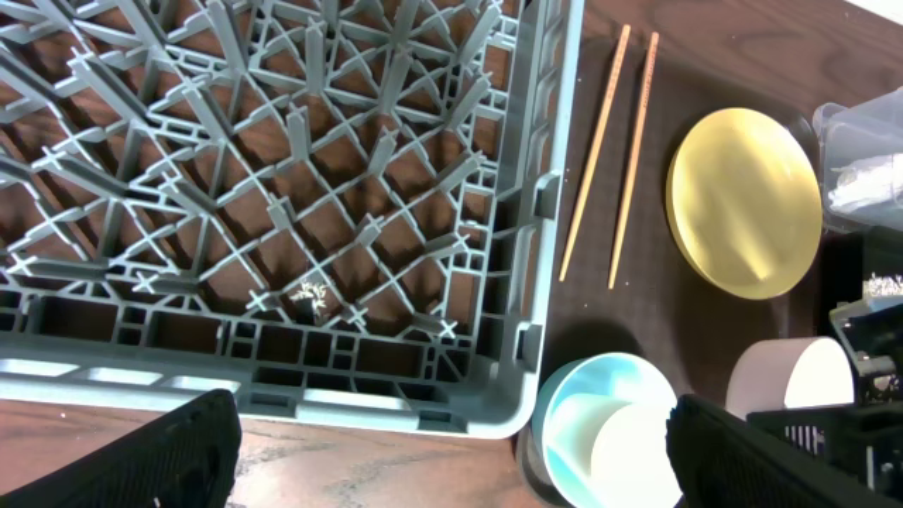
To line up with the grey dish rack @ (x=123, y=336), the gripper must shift left.
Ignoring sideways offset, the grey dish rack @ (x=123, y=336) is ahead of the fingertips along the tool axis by 16.5 centimetres.
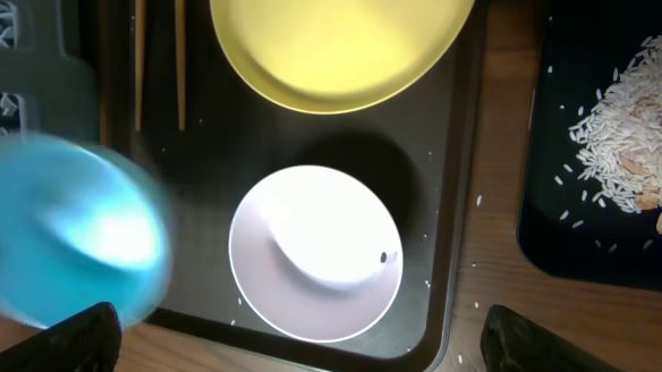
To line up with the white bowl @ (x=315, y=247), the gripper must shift right.
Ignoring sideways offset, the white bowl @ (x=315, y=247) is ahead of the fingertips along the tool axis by 17.6 centimetres.
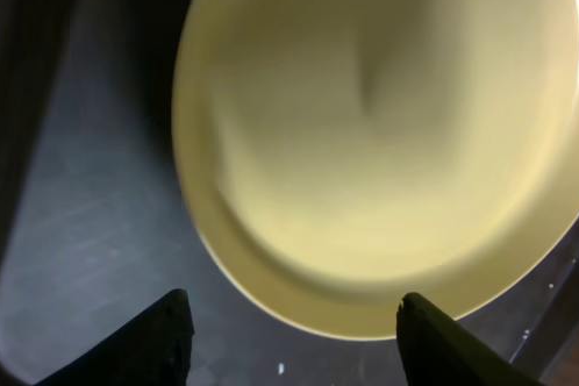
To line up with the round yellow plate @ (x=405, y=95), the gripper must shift right.
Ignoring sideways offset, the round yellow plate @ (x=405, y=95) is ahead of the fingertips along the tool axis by 7.4 centimetres.
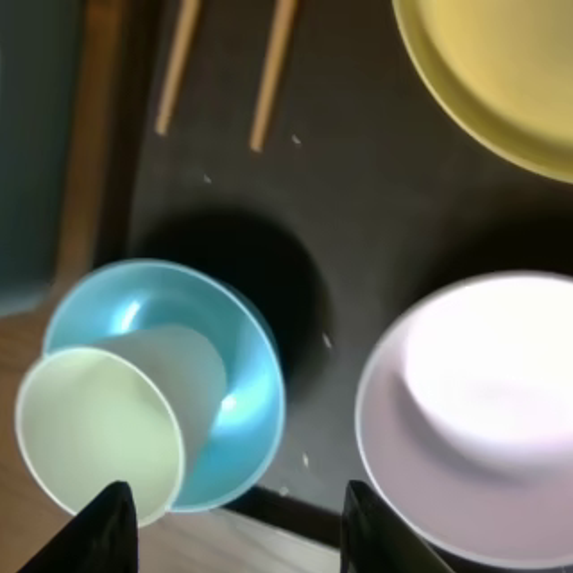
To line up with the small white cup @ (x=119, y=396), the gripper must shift left.
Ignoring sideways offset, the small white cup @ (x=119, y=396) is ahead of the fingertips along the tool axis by 14.9 centimetres.
